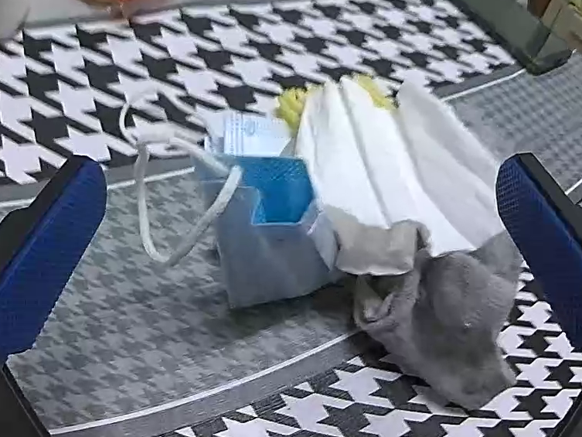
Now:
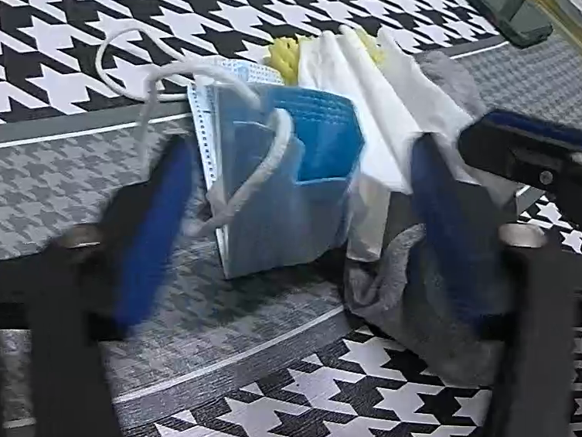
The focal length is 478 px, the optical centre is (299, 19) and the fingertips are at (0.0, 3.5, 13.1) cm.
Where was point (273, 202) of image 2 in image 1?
[246, 243]
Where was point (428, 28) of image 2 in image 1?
[440, 64]
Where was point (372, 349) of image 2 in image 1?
[362, 378]
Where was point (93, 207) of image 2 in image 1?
[112, 253]
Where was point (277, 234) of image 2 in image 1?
[267, 271]
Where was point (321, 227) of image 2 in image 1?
[298, 265]
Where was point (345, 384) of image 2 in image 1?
[334, 409]
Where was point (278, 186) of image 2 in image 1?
[242, 229]
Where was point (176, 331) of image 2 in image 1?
[182, 359]
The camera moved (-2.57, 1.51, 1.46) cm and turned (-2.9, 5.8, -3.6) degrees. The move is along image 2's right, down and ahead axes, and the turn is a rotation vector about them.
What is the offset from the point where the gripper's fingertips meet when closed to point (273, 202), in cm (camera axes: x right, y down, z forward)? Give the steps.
Same point in image 1: (246, 243)
Lens distortion: noticeable, but triangulation still works here
With the camera's turn undone = (246, 243) rotated by (2.9, -5.8, 3.6) degrees = (185, 213)
Parallax in x = 185 − 273 = -88 px
Pixels from centre = 185 − 299 = -114 px
Depth = (focal length × move right − pixels from centre × move ahead) ÷ parallax = (478 × (-2.57) − (-114) × 1.46) ÷ (-88) = (-1228.46 − (-166.44)) ÷ (-88) = -1062.02 ÷ (-88) = 12.1 cm
Right of the camera ≈ -0.7 cm
Down from the camera ≈ 4.8 cm
From the fingertips = (right, down, depth) − fingertips = (-0.7, 4.8, 12.1) − (0.0, 3.5, 13.1) = (-0.7, 1.3, -1.0) cm
Between the fingers? maybe
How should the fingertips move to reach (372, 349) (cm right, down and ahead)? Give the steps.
Same point in image 1: (362, 378)
Lens distortion: noticeable, but triangulation still works here
With the camera's turn undone = (362, 378) rotated by (2.9, -5.8, 3.6) degrees = (291, 341)
Parallax in x = 291 − 372 = -81 px
Pixels from centre = 291 − 299 = -8 px
Depth = (focal length × move right − pixels from centre × move ahead) ÷ parallax = (478 × (-2.57) − (-8) × 1.46) ÷ (-81) = (-1228.46 − (-11.68)) ÷ (-81) = -1216.78 ÷ (-81) = 15.0 cm
Right of the camera ≈ 2.8 cm
Down from the camera ≈ 12.7 cm
From the fingertips = (right, down, depth) − fingertips = (2.8, 12.7, 15.0) − (0.0, 3.5, 13.1) = (2.8, 9.2, 1.9) cm
Between the fingers? no
